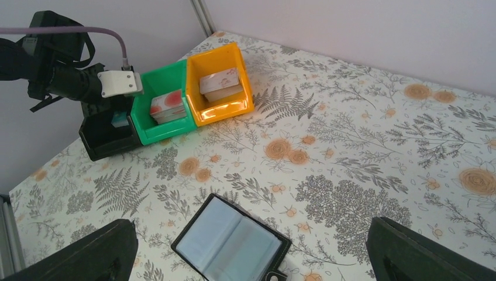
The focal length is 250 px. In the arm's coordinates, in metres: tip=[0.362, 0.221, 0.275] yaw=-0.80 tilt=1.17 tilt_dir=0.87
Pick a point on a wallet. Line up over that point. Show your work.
Wallet: pixel (226, 244)
Spot straight below the gripper: below the image
Error right in the image ≈ -0.105 m
Error up in the image ≈ 0.087 m
Image right, in the arm's axes = (cos(yaw), sin(yaw)) = (cos(-0.80), sin(-0.80)) = (0.697, -0.717)
Image up, in the arm's axes = (-sin(yaw), cos(yaw)) = (0.717, 0.697)
Move = error right · image right + error up · image up = -0.105 · (0.697, -0.717) + 0.087 · (0.717, 0.697) = (-0.011, 0.136) m
Goal = tip + move = (0.362, 0.221) + (-0.011, 0.136) = (0.351, 0.357) m
Length of the move = √((-0.011)² + 0.136²) = 0.136 m
Lined up before moving (within 0.02 m)? 0.136 ≥ 0.02, so no
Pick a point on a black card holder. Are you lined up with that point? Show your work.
Black card holder: pixel (276, 263)
Spot straight below the gripper: below the image
Error right in the image ≈ -0.037 m
Error up in the image ≈ 0.060 m
Image right, in the arm's axes = (cos(yaw), sin(yaw)) = (cos(-0.80), sin(-0.80)) = (0.697, -0.717)
Image up, in the arm's axes = (-sin(yaw), cos(yaw)) = (0.717, 0.697)
Move = error right · image right + error up · image up = -0.037 · (0.697, -0.717) + 0.060 · (0.717, 0.697) = (0.017, 0.068) m
Goal = tip + move = (0.362, 0.221) + (0.017, 0.068) = (0.379, 0.289) m
Length of the move = √(0.017² + 0.068²) = 0.070 m
Lined up (within 0.02 m)? 0.070 ≥ 0.02, so no
